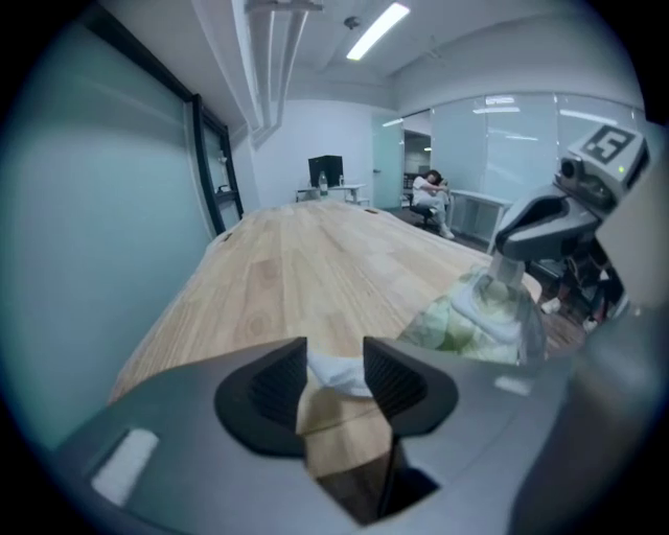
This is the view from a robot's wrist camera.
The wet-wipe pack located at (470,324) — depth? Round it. 4 in
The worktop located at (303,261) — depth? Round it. 14 in
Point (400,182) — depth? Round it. 150 in
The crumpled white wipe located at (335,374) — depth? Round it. 5 in
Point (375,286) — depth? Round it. 10 in
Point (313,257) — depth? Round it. 15 in
